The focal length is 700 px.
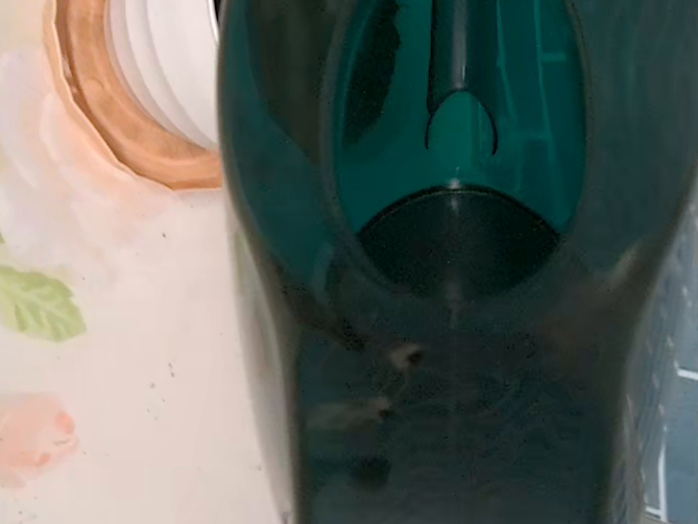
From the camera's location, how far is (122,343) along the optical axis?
15.57 inches

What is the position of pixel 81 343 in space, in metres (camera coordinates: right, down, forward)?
(-0.137, 0.041, 0.380)

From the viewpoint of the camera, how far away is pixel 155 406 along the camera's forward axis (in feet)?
1.352

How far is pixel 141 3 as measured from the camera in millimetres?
321

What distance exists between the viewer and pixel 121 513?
404 mm

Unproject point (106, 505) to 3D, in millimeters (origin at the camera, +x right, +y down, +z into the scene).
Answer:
(-132, 127, 398)

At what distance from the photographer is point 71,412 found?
0.380m

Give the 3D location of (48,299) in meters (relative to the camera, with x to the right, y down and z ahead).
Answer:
(-0.148, 0.019, 0.367)

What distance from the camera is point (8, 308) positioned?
1.167ft

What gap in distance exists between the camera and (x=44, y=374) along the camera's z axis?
0.369 meters

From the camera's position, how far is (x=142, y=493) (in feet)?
1.352

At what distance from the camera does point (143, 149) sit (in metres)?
0.392
